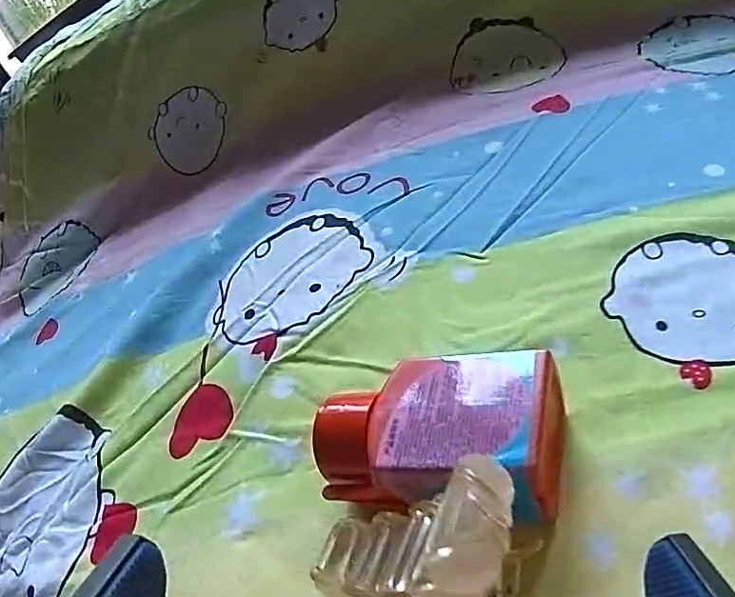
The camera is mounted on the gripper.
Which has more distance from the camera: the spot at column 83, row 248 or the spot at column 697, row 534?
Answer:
spot at column 83, row 248
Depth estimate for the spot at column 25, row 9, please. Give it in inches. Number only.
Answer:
43.6
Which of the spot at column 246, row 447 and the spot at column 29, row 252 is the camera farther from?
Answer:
spot at column 29, row 252
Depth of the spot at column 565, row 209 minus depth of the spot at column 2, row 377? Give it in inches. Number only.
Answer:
-6.1
